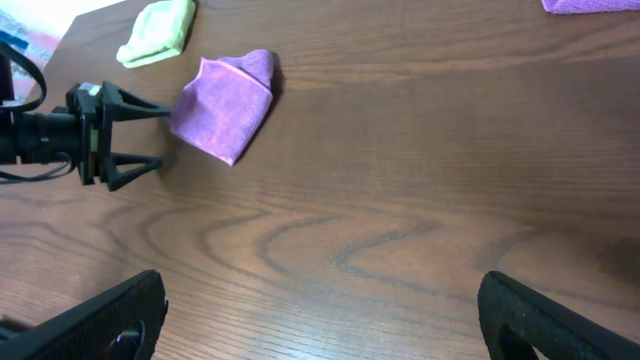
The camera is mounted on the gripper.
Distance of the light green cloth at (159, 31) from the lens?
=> Around 61.7 centimetres
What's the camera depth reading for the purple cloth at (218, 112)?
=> Around 44.6 centimetres
